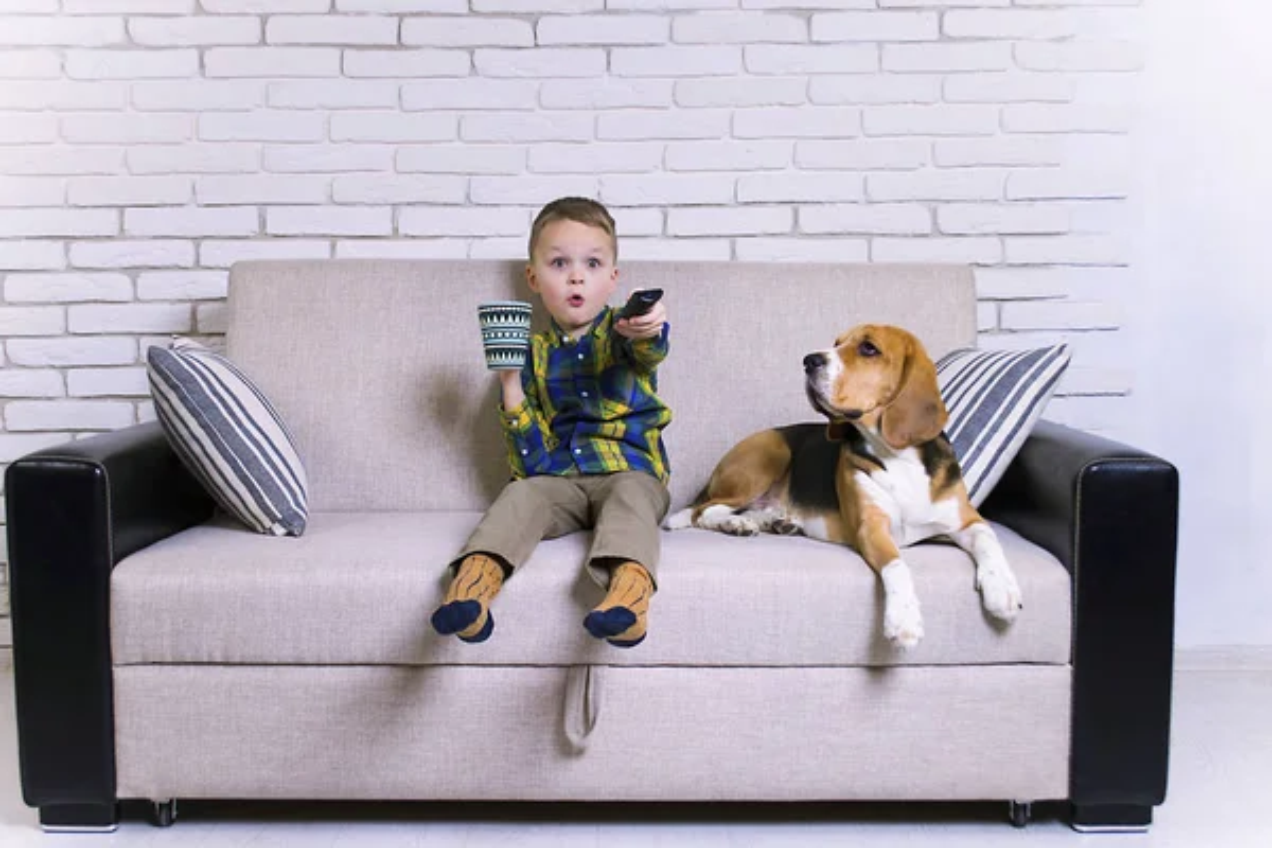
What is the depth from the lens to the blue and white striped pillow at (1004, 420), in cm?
274.8
